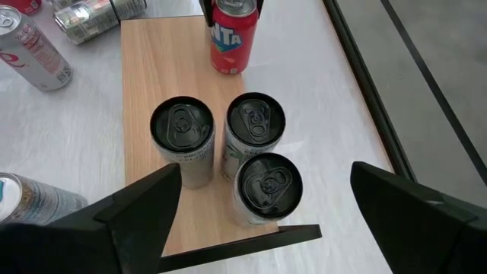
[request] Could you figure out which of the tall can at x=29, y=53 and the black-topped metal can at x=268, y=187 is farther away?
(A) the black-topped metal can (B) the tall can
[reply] B
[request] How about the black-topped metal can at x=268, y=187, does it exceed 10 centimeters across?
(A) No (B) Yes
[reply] A
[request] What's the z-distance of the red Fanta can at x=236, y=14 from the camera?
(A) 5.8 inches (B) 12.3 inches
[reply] B
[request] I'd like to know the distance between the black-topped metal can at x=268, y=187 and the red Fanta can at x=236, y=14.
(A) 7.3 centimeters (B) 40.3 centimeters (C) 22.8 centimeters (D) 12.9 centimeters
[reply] C
